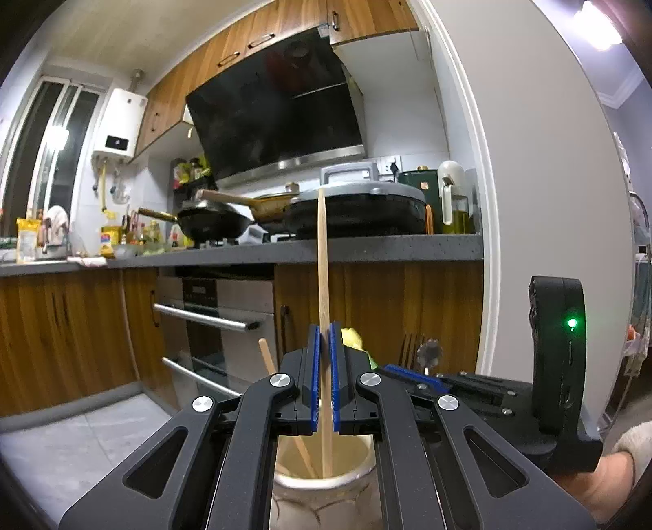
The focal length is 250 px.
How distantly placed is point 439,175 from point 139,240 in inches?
64.21

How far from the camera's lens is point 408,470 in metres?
0.04

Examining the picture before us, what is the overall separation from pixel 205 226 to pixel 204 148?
54.6 centimetres

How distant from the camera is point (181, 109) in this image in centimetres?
102.8

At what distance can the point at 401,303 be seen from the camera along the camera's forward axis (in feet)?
1.46

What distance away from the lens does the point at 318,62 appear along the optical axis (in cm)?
75.8

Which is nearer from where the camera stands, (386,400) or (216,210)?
(386,400)

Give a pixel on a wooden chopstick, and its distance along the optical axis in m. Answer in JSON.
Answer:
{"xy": [323, 261], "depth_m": 0.157}

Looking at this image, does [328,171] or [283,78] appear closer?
[328,171]

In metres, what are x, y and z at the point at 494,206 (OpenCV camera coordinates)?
(0.227, -0.086, 0.278)

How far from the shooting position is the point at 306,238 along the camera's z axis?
51.9cm

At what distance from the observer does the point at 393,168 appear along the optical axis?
0.95 meters

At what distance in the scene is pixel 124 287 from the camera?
99.0 centimetres

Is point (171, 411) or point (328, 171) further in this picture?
point (171, 411)

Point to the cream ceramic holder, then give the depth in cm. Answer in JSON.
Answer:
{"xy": [326, 483], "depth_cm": 8.7}

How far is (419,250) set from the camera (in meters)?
0.40

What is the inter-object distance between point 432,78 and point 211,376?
145.0 cm

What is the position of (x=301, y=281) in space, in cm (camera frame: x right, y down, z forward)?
(-5.3, 2.5, 53.2)

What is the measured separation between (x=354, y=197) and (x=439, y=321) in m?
0.27
